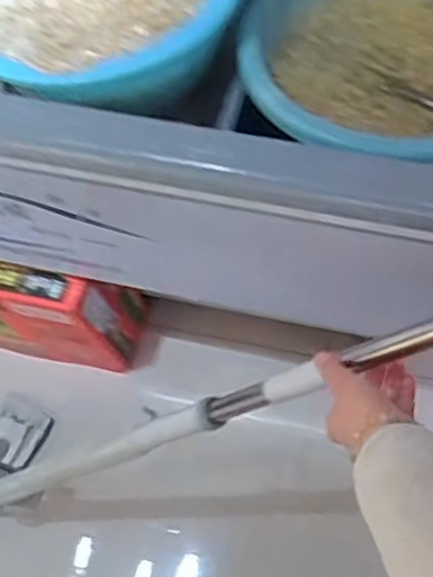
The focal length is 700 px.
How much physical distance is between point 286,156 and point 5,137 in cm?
30.9

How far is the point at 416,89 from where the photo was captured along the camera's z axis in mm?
834

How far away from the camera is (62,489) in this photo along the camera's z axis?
1280 mm

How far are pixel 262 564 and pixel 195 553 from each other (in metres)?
0.118

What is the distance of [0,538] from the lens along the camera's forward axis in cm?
124.2

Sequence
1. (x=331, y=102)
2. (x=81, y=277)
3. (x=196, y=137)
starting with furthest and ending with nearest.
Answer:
(x=81, y=277)
(x=331, y=102)
(x=196, y=137)

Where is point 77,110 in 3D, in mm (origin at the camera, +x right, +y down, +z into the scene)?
(-148, -194, 779)

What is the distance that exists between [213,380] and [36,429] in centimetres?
33.0

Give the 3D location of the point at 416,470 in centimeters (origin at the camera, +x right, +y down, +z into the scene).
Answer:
(13.2, 11.9, 44.7)

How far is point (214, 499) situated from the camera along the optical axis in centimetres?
129.5

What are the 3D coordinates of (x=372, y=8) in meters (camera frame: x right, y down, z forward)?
(0.207, -0.370, 0.892)

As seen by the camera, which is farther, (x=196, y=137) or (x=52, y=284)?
(x=52, y=284)

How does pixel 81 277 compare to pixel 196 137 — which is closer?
pixel 196 137

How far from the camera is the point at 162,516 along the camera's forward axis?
4.202ft

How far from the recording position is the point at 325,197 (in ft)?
2.354

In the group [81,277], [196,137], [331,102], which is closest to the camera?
[196,137]

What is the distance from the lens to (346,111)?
2.742ft

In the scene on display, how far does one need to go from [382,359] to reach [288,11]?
518 mm

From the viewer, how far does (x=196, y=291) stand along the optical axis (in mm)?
1102

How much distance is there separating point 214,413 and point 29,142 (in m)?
0.356

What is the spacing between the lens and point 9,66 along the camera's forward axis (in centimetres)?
78.9

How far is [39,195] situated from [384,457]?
0.595m
